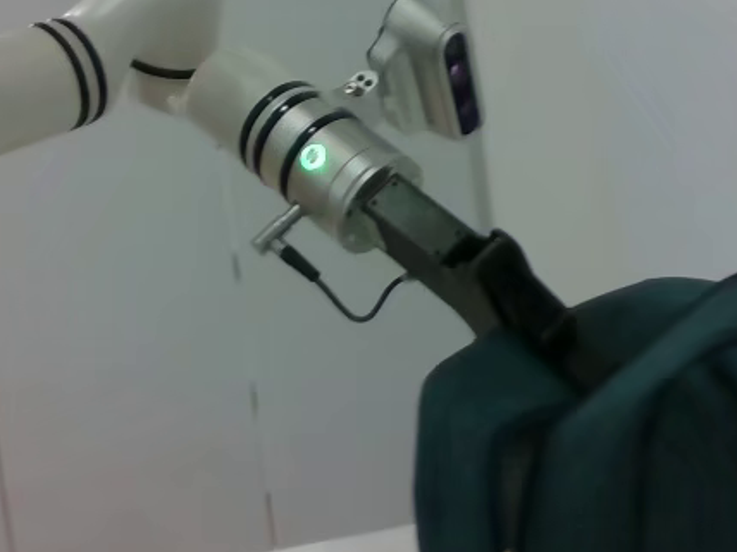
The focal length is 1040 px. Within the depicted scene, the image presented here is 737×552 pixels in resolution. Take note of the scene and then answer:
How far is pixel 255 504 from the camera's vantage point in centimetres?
152.1

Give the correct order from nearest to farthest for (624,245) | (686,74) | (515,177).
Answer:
(686,74), (624,245), (515,177)

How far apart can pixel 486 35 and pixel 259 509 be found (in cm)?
74.4

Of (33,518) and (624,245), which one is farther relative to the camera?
(33,518)

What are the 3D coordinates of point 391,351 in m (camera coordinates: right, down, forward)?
(0.034, 0.111, 1.522)

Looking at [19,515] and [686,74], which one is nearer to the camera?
[686,74]

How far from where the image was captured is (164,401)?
1498 mm

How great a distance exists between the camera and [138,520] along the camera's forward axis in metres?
1.508

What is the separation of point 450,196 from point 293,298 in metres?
0.271

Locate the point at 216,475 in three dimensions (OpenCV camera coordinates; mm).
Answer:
(-219, 287, 1513)

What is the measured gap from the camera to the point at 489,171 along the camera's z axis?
144.7cm

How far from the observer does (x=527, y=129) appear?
128.8cm

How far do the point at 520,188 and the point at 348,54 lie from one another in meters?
0.337

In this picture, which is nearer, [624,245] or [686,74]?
[686,74]

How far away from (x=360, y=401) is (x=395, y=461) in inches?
4.05

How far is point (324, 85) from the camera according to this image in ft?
4.878

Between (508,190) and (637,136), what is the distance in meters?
0.381

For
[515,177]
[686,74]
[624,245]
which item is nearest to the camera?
[686,74]

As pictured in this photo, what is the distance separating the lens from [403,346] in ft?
4.999

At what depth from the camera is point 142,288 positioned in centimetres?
148.3

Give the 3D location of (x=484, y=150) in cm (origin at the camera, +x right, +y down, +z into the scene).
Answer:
(16.5, -17.9, 147.3)

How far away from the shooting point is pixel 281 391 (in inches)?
59.56

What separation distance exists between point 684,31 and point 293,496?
0.903 m
